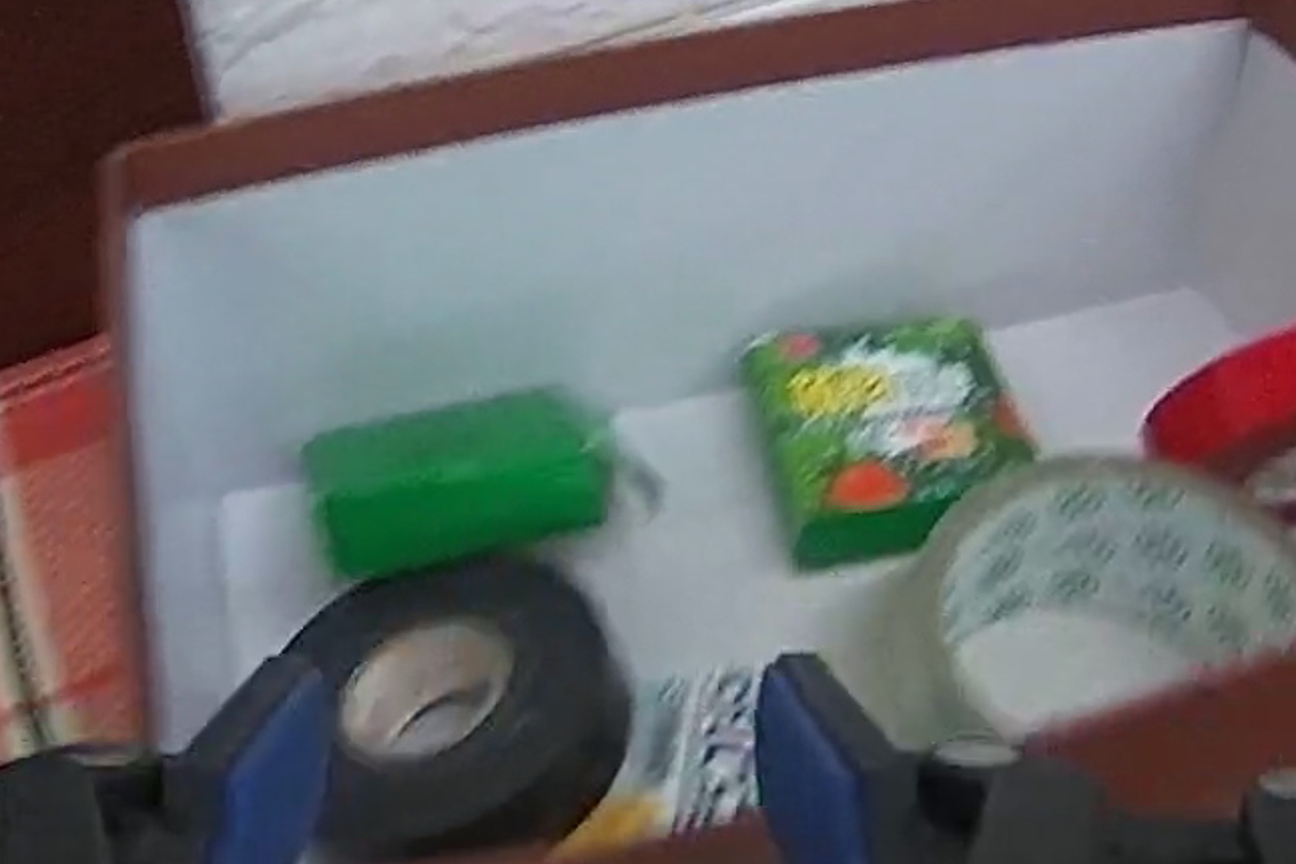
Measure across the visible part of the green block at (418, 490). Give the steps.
Real span ≈ 6.7 cm
Edge pixels: (311, 514), (617, 448)
Span in pixels = √((617 - 311)² + (514 - 448)²) = 313 px
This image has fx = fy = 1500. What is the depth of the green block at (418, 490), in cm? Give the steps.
Depth = focal length · real span / span in pixels = 1500 · 6.7 / 313 = 32.1 cm
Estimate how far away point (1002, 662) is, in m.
0.31
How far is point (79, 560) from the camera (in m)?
0.36
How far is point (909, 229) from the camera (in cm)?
36.6
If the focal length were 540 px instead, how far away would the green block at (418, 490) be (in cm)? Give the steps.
Depth = focal length · real span / span in pixels = 540 · 6.7 / 313 = 11.6 cm
